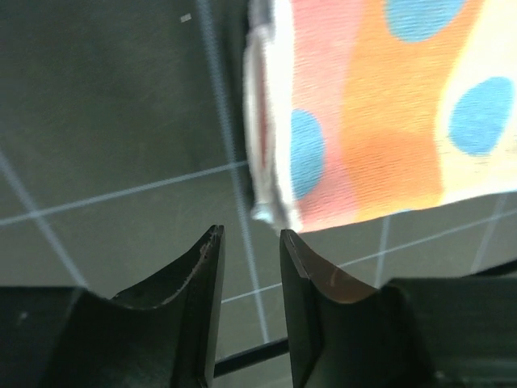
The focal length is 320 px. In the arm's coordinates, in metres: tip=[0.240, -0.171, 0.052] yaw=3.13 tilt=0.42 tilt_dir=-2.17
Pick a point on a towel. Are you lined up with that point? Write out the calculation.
Towel: at (381, 107)
Where the gripper would land: (234, 191)
Offset right in the image ≈ 0.072 m
Offset up in the image ≈ 0.050 m
Image right, in the arm's axes = (cos(yaw), sin(yaw)) = (cos(3.13), sin(3.13)) = (-1.000, 0.012)
Image up, in the arm's axes = (-sin(yaw), cos(yaw)) = (-0.012, -1.000)
Move = offset right × image right + offset up × image up = 0.072 × (-1.000, 0.012) + 0.050 × (-0.012, -1.000) = (-0.073, -0.049) m
Goal = tip + move = (0.240, -0.171) + (-0.073, -0.049) = (0.167, -0.220) m
Length of the move = √((-0.073)² + (-0.049)²) = 0.088 m
Lined up (within 0.02 m)? 0.088 ≥ 0.02, so no
